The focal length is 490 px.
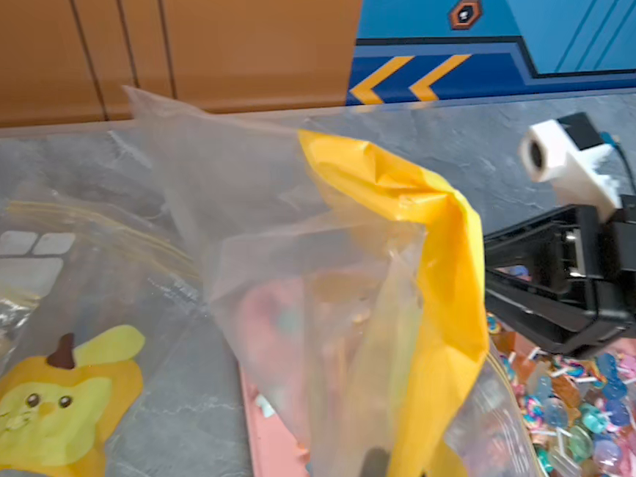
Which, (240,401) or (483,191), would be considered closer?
(240,401)

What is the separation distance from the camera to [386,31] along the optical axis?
55.7cm

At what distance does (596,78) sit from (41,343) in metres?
0.76

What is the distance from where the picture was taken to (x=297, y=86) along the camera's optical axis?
1.956 ft

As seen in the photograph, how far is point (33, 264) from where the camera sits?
1.323 feet

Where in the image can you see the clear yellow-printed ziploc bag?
[315,257]

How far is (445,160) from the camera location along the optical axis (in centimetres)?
57.6

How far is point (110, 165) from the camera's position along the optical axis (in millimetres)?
527

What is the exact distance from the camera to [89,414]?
352 millimetres

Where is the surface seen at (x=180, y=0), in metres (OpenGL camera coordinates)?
(-0.128, 0.216, -0.485)

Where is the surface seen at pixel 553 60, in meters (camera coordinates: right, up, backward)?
(0.338, 0.239, -0.646)

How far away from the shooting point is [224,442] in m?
0.40

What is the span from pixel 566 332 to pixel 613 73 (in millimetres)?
598

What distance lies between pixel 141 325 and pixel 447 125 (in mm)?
403

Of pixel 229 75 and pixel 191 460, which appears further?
pixel 229 75

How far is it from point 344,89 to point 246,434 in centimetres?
38.9

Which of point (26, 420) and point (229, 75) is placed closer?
point (26, 420)

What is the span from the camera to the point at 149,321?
0.45 meters
